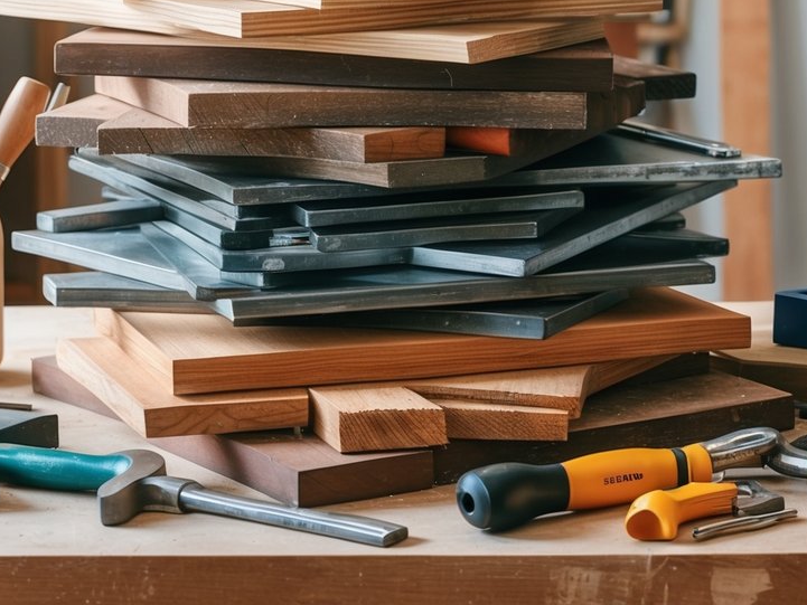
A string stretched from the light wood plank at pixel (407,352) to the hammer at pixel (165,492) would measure 0.19 m.
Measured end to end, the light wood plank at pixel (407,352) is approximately 0.42 m.
